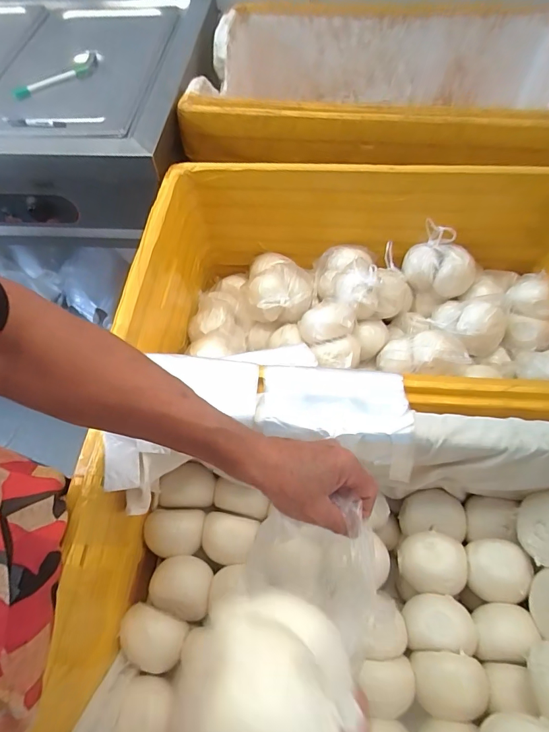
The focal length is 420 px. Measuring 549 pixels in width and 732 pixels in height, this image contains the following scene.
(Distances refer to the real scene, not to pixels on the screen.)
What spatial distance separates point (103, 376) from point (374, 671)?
47.4 centimetres

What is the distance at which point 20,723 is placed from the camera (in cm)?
28.8

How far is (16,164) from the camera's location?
0.769 meters

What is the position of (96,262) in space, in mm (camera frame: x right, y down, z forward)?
(-534, -311, 1243)

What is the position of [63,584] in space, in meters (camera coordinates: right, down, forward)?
(-0.201, 0.208, 0.396)

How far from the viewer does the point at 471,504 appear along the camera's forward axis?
588mm

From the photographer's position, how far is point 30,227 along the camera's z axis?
3.000 feet

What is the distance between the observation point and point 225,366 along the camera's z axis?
20.64 inches

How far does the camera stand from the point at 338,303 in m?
0.714

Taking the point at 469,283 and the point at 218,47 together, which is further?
the point at 218,47

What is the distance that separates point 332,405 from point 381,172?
1.456 ft

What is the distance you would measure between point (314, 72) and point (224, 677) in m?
1.181

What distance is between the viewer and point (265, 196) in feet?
2.506

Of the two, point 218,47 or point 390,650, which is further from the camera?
point 218,47

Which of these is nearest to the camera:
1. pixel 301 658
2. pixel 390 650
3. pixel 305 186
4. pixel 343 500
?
pixel 301 658

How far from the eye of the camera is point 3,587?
0.257 m

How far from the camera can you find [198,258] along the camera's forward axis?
0.862 meters

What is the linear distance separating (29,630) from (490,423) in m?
0.471

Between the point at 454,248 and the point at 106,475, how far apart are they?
66.5cm

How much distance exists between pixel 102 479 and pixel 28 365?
8.52 inches

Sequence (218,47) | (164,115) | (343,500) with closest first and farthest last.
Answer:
(343,500) → (164,115) → (218,47)

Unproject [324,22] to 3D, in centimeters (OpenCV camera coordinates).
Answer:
(11.0, -75.9, 91.7)

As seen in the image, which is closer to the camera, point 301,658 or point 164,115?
point 301,658
